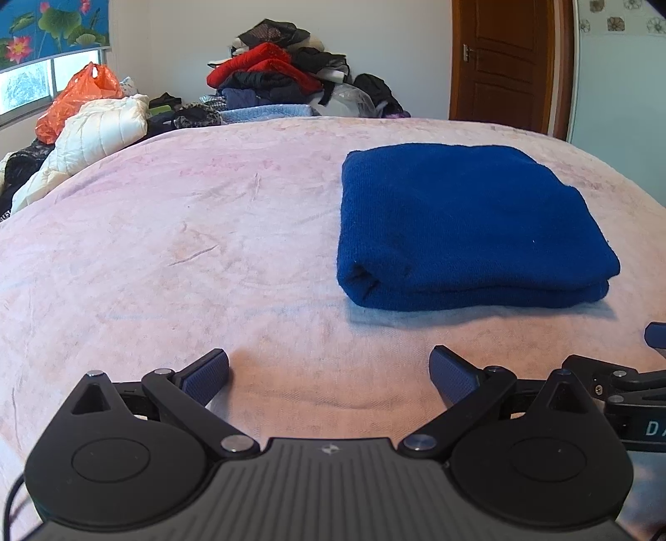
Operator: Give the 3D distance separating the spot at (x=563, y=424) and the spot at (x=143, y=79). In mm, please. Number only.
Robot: 3128
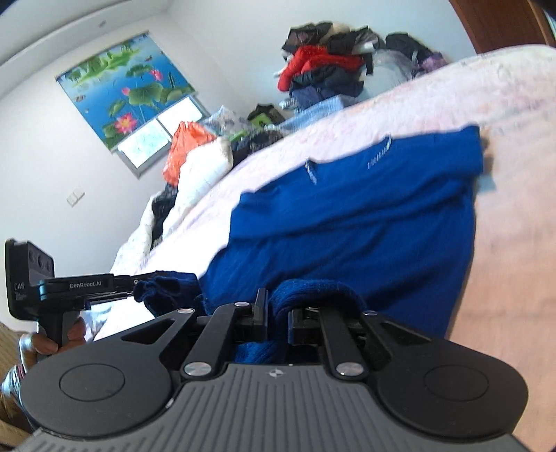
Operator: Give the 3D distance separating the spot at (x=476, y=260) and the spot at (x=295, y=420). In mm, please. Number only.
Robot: 189
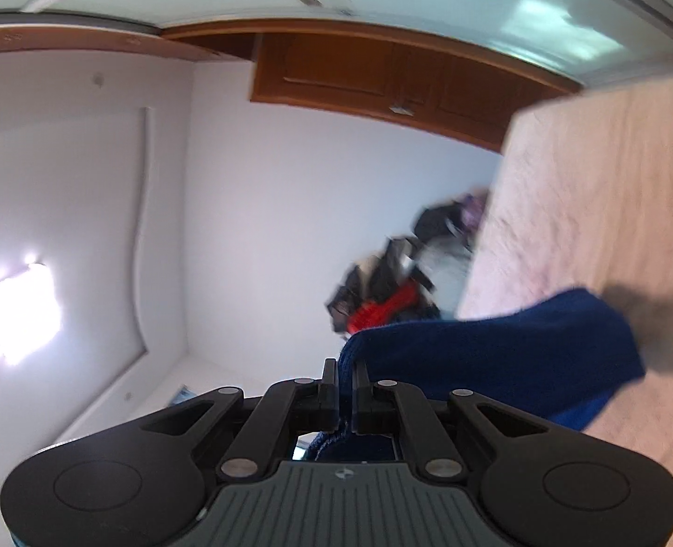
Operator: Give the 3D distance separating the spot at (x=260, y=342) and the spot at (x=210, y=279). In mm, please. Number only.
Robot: 744
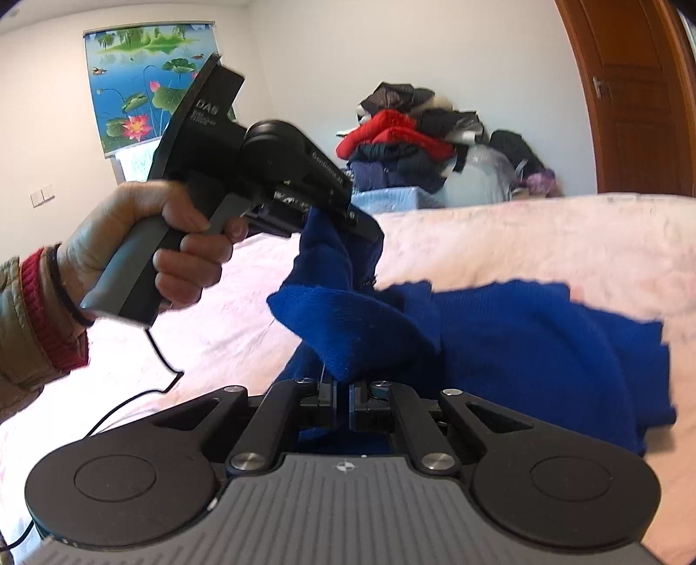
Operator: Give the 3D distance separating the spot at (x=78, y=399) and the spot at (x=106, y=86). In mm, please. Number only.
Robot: 2349
